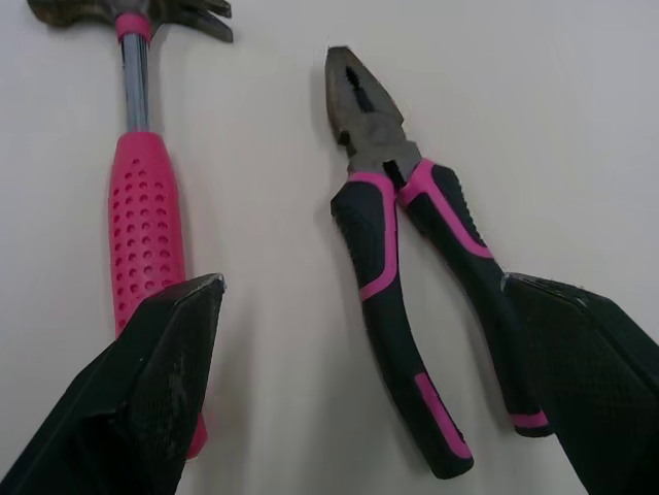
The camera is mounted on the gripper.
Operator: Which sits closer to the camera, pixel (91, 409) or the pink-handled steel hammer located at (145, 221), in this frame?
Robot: pixel (91, 409)
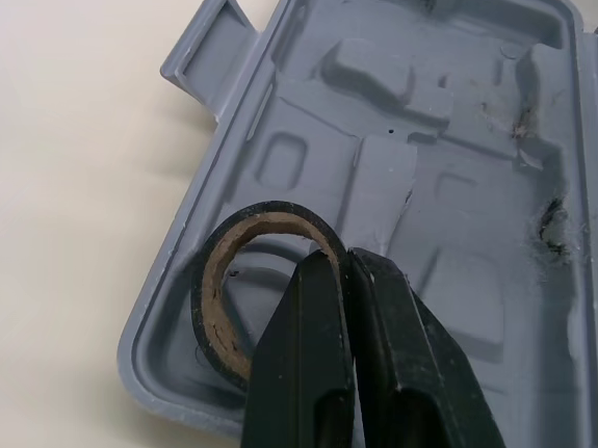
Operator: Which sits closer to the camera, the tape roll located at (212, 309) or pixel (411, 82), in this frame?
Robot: the tape roll located at (212, 309)
